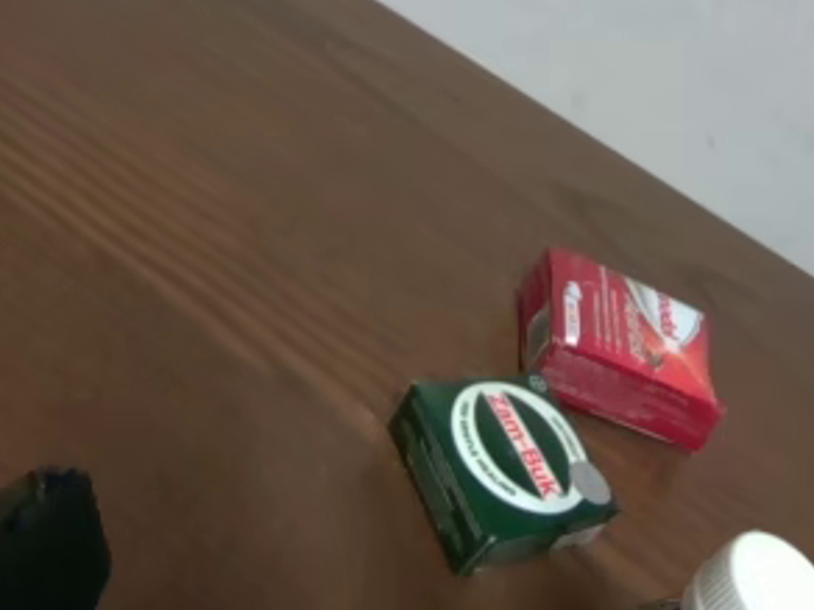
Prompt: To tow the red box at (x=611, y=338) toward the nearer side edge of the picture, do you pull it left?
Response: No.

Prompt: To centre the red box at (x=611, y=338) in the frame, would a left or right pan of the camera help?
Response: Right.

